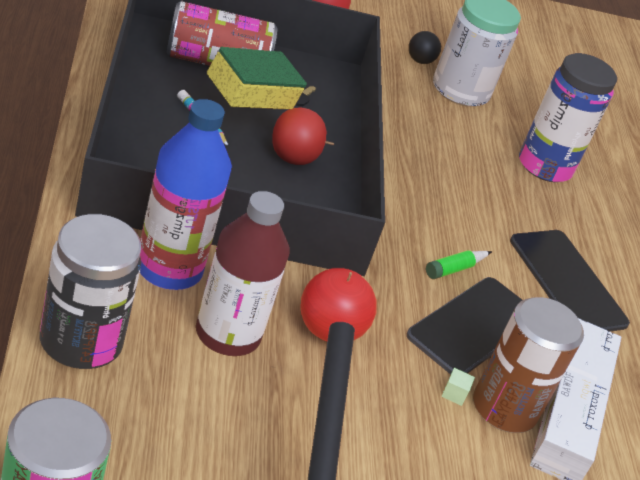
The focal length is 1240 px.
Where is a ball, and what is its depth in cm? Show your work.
Location: (424, 47)
Opposite edges: (408, 47), (440, 47)
Size in the image = 440 - 408 = 32 px
True size ≈ 4.1 cm
Depth = focal length × true size / size in the image = 1240 × 4.1 / 32 = 158.9 cm
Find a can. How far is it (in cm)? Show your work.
Location: (527, 364)
Opposite edges: (497, 428), (559, 303)
Size in the image = √((559 - 497)² + (428 - 303)²) = 140 px
True size ≈ 13.2 cm
Depth = focal length × true size / size in the image = 1240 × 13.2 / 140 = 116.9 cm
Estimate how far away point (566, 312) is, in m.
1.13
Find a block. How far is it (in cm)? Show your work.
Location: (458, 387)
Opposite edges: (452, 400), (464, 373)
Size in the image = √((464 - 452)² + (400 - 373)²) = 30 px
True size ≈ 2.8 cm
Depth = focal length × true size / size in the image = 1240 × 2.8 / 30 = 115.7 cm
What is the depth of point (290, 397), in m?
1.13
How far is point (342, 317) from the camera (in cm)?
115.4
